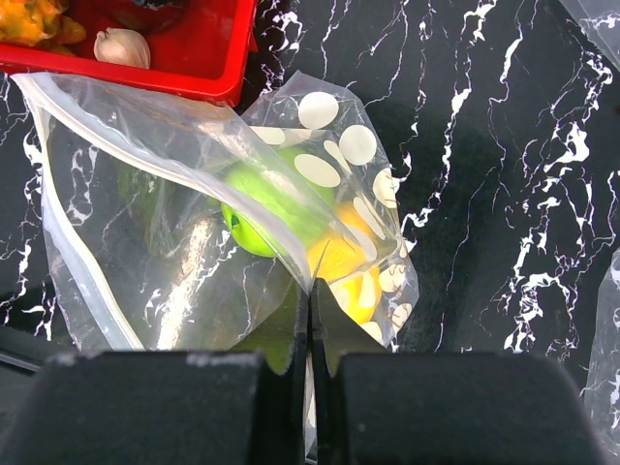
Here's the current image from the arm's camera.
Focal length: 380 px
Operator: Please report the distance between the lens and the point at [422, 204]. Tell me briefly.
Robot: Roughly 37.7 cm.
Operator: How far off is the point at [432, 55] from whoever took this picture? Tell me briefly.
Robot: Looks like 38.0 cm.
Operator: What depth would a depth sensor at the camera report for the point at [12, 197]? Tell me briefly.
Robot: Its depth is about 38.4 cm.
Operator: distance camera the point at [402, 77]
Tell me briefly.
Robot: Roughly 38.0 cm from the viewpoint.
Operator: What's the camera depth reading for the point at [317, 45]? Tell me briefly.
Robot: Somewhere near 38.3 cm.
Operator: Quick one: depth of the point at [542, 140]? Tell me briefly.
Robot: It's roughly 37.7 cm from the lens.
